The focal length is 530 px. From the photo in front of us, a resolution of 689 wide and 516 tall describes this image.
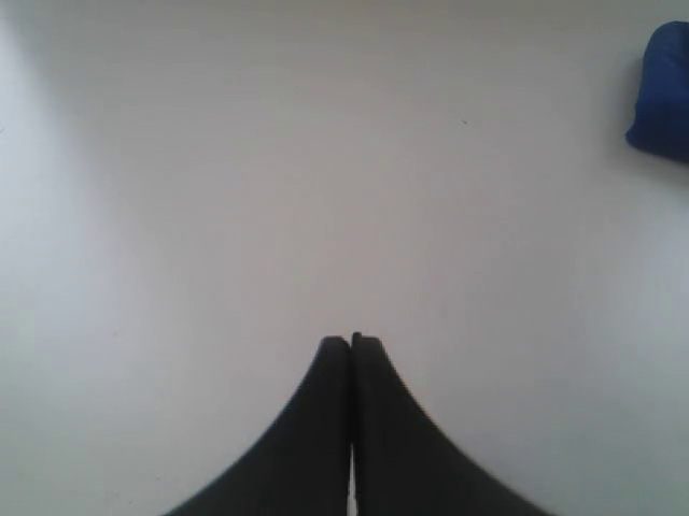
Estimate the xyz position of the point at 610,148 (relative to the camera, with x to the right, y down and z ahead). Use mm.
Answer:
(185, -59, 368)

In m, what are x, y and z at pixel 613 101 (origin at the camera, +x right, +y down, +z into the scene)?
(0.205, -0.101, 0.406)

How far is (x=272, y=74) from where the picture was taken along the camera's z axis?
47.5 cm

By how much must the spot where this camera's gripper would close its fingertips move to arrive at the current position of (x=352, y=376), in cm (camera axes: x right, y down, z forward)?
(0.0, -0.6, -2.4)

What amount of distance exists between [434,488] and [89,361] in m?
0.248

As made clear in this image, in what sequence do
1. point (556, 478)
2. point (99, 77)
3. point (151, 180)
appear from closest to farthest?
point (556, 478)
point (151, 180)
point (99, 77)

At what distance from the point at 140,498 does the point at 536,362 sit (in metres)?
0.185

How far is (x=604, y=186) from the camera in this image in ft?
1.122

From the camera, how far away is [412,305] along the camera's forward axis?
28.2 cm

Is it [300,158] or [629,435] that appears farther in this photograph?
[300,158]

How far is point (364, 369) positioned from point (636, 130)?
32.6 centimetres

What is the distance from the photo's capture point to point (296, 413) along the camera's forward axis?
8.4cm

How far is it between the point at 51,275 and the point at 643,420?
12.42 inches

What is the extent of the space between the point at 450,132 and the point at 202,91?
0.712ft

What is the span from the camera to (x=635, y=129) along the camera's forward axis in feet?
1.145

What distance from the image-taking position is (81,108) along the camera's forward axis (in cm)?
45.0

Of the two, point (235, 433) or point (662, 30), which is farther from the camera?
point (662, 30)

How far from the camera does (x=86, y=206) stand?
14.03 inches

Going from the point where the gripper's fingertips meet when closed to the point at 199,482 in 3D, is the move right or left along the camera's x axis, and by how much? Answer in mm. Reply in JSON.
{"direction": "left", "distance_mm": 61}

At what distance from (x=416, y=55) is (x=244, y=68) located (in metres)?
0.156

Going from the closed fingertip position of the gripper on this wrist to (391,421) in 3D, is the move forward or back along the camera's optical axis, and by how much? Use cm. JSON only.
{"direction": "back", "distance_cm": 3.9}

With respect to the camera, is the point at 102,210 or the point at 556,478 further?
the point at 102,210

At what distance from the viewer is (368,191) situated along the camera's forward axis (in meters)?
0.352

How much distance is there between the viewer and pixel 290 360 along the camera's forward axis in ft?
0.859

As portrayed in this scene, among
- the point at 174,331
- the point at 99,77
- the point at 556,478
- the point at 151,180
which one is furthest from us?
the point at 99,77

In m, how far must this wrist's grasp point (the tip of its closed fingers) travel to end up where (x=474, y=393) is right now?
0.144

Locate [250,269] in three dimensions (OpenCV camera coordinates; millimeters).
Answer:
(-54, 20, 307)
